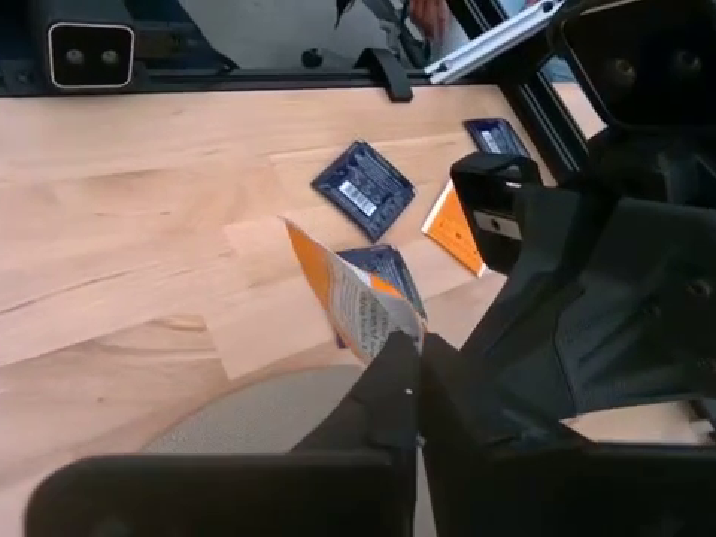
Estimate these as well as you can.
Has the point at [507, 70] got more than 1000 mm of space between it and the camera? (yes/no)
no
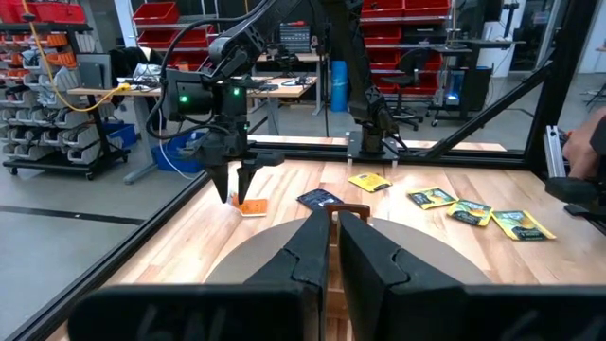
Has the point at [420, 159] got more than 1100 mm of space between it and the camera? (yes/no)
no
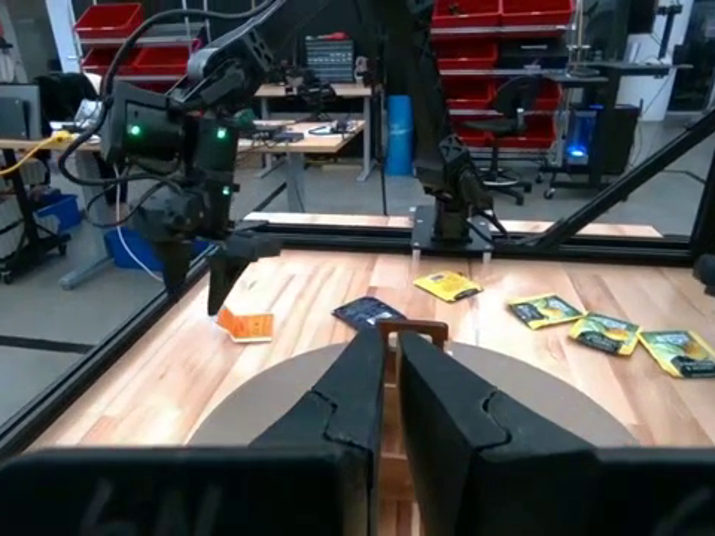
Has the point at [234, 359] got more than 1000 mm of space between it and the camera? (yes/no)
no
